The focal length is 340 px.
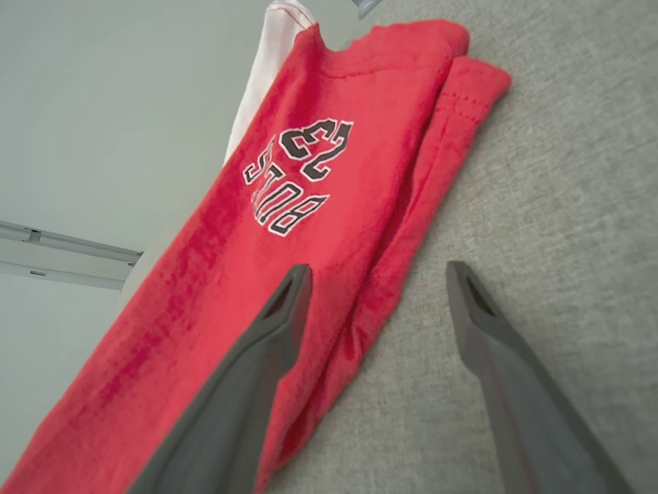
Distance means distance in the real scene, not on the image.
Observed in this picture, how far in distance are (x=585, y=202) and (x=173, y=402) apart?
0.551ft

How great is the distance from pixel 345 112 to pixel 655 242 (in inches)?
4.86

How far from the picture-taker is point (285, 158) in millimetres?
161

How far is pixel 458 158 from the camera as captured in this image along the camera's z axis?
0.342 ft

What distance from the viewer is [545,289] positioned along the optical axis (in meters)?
0.080

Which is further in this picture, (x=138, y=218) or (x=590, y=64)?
(x=138, y=218)

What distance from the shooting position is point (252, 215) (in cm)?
16.6

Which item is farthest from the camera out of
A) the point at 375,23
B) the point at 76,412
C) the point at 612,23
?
the point at 375,23

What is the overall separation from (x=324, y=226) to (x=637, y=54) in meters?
0.108

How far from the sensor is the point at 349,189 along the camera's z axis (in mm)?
130

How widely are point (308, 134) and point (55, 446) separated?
17.6cm

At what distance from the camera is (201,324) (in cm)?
16.2

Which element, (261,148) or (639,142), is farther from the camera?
(261,148)

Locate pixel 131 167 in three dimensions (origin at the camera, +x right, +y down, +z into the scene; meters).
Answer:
(-0.423, -0.173, 0.768)

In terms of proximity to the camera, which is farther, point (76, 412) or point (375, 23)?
point (375, 23)

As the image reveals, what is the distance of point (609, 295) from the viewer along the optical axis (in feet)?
0.226

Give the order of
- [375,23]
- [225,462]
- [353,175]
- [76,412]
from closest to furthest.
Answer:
[225,462] → [353,175] → [76,412] → [375,23]

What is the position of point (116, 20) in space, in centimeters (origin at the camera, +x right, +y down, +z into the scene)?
(-29.5, -31.4, 48.5)

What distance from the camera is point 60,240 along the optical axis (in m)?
1.031

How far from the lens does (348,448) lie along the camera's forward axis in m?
0.114

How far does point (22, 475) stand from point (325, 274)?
0.160 metres

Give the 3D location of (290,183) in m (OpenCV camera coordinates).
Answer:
(-0.017, -0.029, 0.155)

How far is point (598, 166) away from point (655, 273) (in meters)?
0.030
